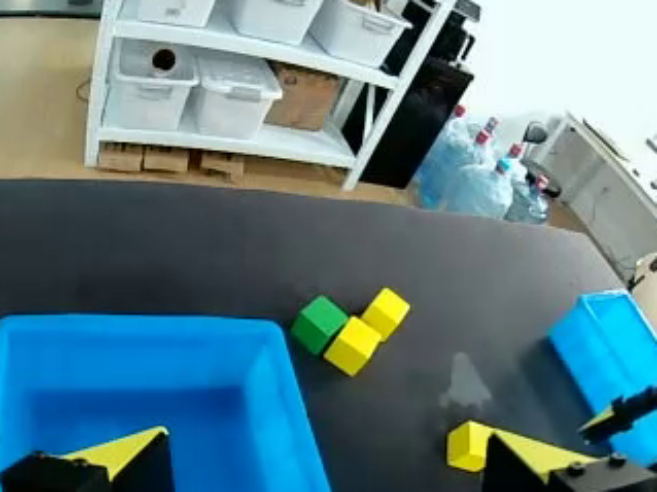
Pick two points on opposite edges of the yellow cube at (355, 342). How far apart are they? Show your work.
Real size ≈ 4.1 cm
Edge pixels: (337, 367), (368, 326)
Apparent size = √((368 - 337)² + (367 - 326)²) = 51 px
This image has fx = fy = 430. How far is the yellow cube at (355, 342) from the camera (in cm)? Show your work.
Depth = focal length × real size / apparent size = 430 × 4.1 / 51 = 34.6 cm
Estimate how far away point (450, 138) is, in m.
1.93
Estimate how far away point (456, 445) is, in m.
0.32
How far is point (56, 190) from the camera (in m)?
0.35
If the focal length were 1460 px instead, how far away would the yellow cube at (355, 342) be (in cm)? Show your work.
Depth = focal length × real size / apparent size = 1460 × 4.1 / 51 = 117.4 cm
